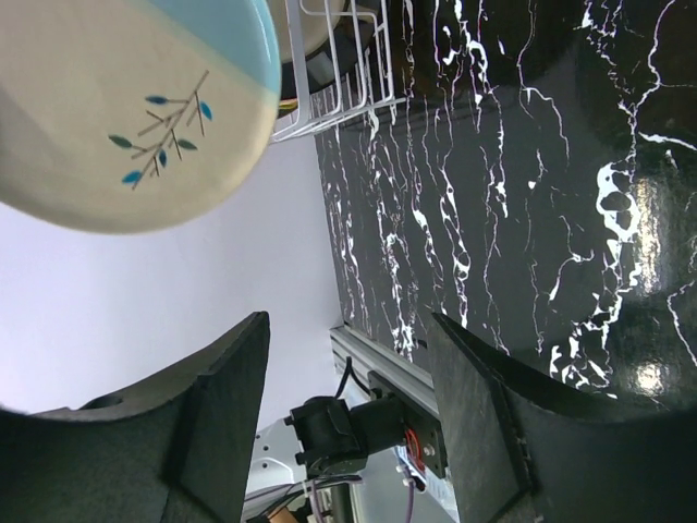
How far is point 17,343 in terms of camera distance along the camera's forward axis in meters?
0.66

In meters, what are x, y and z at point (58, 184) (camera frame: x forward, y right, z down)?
(0.261, -0.182, -0.050)

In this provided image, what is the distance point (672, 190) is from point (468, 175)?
0.16 metres

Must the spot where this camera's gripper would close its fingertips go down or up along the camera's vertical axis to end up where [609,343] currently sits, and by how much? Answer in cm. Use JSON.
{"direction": "down", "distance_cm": 2.7}

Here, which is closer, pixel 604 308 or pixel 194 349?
pixel 604 308

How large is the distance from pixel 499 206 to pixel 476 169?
0.04 m

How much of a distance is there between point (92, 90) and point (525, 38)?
0.894 ft

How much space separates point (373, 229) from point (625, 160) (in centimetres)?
35.5

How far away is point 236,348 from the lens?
0.11 meters

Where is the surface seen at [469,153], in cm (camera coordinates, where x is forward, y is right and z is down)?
(34.1, 9.4, -9.1)

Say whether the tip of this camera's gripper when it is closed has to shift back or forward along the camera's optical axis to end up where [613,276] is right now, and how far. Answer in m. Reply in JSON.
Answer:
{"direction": "forward", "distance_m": 0.092}

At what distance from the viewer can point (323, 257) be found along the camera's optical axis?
83.0 centimetres

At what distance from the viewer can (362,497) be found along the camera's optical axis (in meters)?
0.86

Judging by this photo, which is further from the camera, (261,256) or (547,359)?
(261,256)

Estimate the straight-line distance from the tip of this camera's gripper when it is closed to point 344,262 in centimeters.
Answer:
54.0

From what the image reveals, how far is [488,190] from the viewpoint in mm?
329

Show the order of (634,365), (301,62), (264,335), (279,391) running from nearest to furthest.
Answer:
1. (264,335)
2. (634,365)
3. (301,62)
4. (279,391)

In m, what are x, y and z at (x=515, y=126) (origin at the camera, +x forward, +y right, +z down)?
(0.290, 0.111, -0.095)

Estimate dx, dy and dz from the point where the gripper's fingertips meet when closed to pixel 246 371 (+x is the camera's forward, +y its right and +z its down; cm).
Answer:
(-3.4, -2.7, 0.9)

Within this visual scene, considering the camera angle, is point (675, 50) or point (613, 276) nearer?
point (675, 50)

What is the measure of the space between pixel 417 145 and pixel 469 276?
13.8cm

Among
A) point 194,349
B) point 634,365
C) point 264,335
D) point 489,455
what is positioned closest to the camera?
point 489,455

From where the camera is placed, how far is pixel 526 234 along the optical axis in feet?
0.99

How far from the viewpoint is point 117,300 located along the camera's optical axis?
2.321ft

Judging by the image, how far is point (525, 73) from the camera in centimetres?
27.3

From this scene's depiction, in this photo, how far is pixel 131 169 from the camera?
0.896ft

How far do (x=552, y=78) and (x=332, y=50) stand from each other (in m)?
0.18
